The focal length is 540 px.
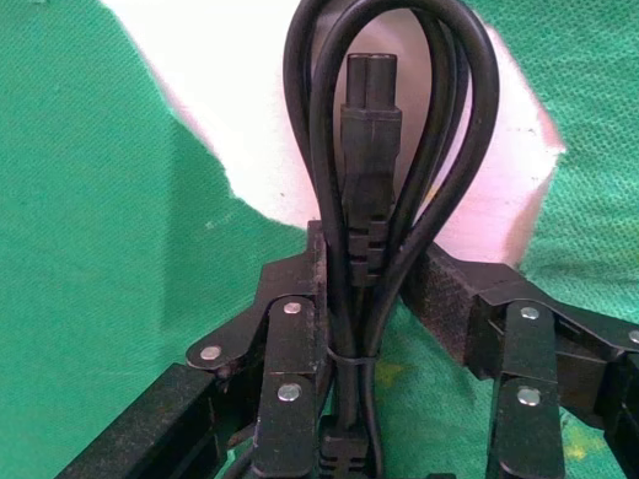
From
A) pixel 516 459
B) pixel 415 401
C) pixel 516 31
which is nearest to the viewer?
pixel 516 459

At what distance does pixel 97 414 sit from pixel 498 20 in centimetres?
22.7

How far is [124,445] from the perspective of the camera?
8.8cm

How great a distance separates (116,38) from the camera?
0.574 ft

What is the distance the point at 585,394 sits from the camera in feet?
0.374

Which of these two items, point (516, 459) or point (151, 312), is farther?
point (151, 312)

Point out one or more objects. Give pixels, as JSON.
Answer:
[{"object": "power cord", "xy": [384, 120]}]

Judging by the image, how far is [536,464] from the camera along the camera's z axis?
0.079 metres

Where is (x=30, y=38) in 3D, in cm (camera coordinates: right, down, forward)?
(-9.9, -6.9, 18.4)

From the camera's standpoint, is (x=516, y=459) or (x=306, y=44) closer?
(x=516, y=459)

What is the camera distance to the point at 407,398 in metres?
0.185

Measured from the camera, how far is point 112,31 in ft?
0.572

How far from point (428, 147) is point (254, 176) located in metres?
0.062

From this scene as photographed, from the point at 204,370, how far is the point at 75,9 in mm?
135

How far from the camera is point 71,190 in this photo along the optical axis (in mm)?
202

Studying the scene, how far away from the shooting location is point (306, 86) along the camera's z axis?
15.1 cm

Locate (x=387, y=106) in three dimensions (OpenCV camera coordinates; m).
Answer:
(0.018, -0.034, 0.137)

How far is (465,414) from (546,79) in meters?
0.110
